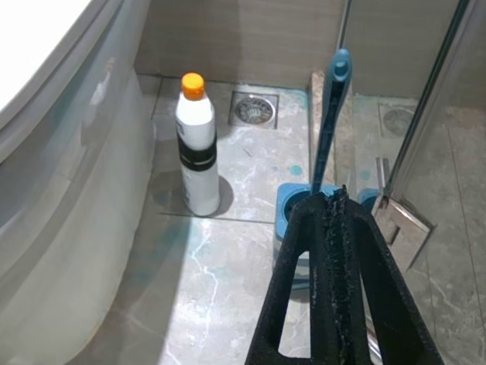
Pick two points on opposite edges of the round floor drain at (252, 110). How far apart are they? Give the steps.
True span ≈ 8.4 cm
Edge pixels: (234, 109), (274, 112)
Span in pixels = √((274 - 234)² + (112 - 109)²) = 40 px
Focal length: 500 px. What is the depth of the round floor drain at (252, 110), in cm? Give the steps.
Depth = focal length × true span / span in pixels = 500 × 8.4 / 40 = 105.0 cm
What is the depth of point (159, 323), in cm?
78.9
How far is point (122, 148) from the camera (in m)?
0.793
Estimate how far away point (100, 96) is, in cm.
51.8
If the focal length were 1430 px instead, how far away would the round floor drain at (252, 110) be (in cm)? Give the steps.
Depth = focal length × true span / span in pixels = 1430 × 8.4 / 40 = 300.3 cm
